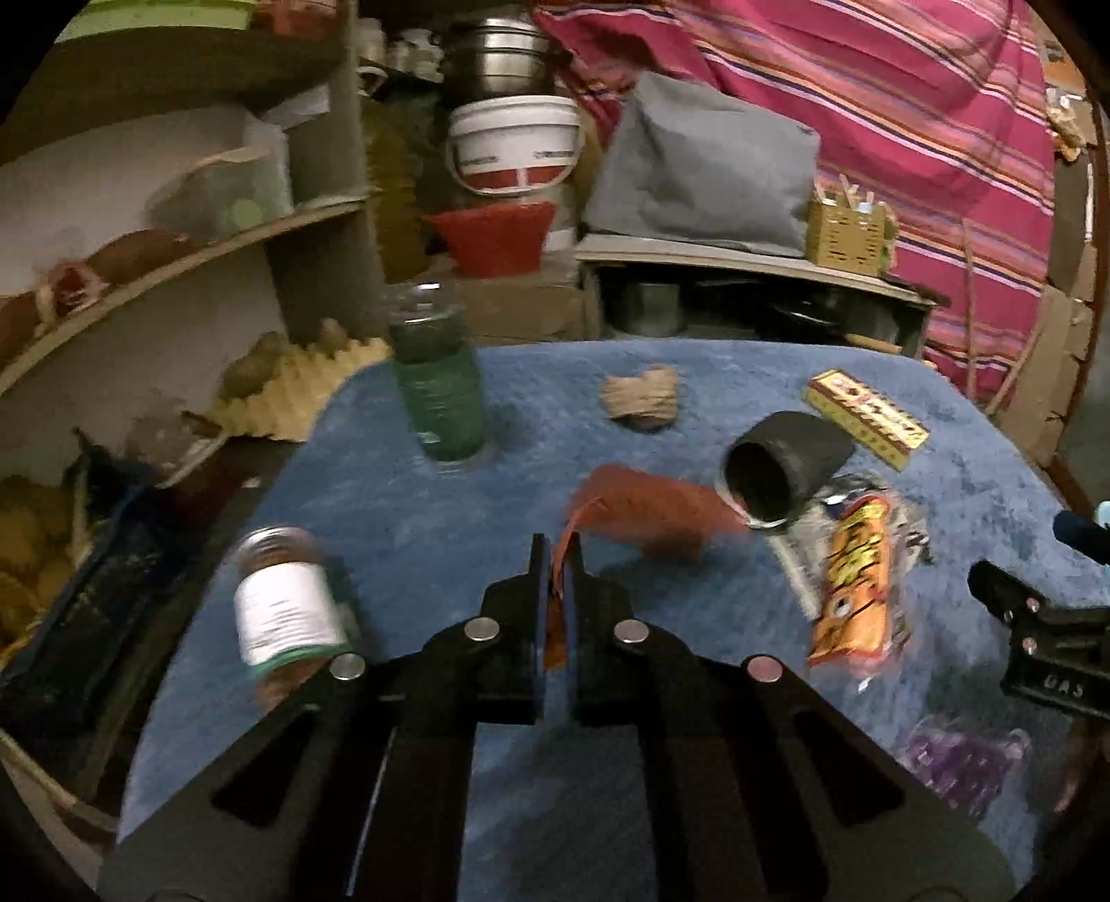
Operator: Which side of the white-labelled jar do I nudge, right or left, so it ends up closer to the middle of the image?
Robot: left
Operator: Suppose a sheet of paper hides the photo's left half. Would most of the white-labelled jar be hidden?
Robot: yes
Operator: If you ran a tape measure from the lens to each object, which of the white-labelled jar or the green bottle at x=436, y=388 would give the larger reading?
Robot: the green bottle
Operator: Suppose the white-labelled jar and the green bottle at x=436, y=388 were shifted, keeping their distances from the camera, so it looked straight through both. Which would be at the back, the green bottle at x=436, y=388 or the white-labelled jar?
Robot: the green bottle
